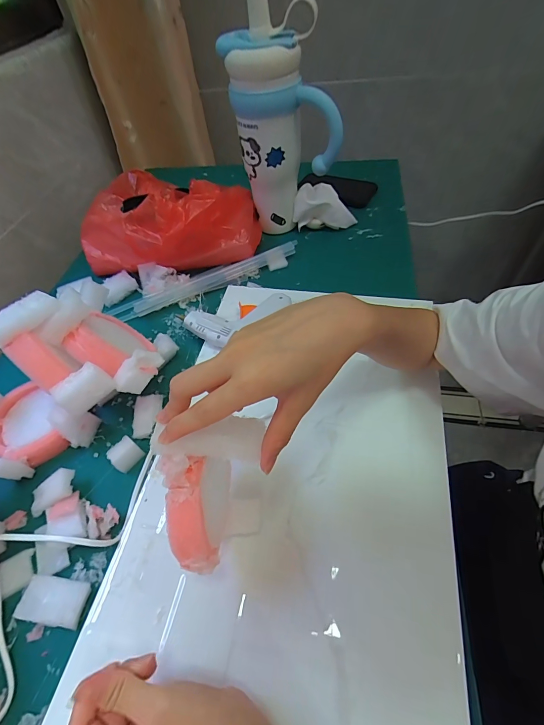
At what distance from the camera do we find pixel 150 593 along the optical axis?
29.1cm

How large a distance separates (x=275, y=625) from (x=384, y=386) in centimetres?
25.4

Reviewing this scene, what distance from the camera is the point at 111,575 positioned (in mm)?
303

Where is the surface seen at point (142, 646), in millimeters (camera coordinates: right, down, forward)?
(-103, 227, 269)

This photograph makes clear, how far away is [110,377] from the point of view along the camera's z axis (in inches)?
13.55

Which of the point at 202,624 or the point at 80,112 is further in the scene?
the point at 80,112

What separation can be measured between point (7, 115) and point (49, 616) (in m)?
0.78

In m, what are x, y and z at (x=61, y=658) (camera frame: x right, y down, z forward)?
(-0.174, 0.244, 0.278)

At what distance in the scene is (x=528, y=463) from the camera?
1.03 m

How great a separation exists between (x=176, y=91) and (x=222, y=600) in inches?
38.07

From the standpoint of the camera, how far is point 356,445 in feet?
1.15

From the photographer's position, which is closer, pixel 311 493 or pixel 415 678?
pixel 415 678

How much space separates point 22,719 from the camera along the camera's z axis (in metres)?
0.26

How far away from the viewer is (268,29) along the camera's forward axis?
1.317ft

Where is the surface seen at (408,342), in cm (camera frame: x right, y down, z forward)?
(11.9, -1.7, 29.3)

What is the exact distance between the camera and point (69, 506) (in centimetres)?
32.8

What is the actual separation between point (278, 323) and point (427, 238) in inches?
41.46

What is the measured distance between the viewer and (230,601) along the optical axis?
28.2 centimetres

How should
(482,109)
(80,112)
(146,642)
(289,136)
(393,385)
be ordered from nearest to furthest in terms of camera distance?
(146,642) → (393,385) → (289,136) → (80,112) → (482,109)

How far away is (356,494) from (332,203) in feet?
1.51

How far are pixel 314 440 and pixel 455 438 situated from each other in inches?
36.83

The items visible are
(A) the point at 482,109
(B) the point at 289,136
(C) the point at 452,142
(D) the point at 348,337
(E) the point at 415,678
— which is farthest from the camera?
(C) the point at 452,142

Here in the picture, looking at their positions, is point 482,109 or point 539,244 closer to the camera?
point 482,109
